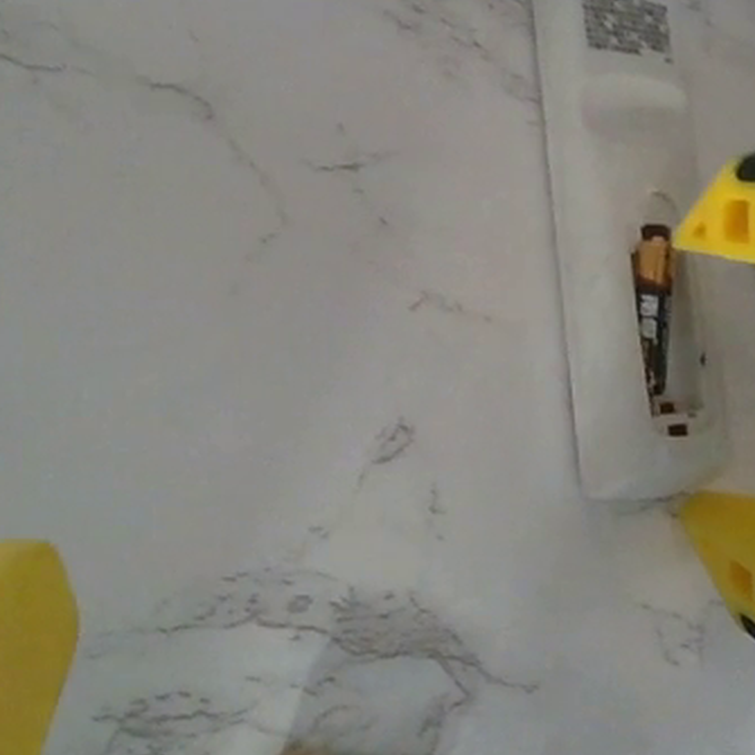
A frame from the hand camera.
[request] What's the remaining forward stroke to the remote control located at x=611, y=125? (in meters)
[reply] 0.177 meters
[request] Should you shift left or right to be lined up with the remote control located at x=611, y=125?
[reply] right
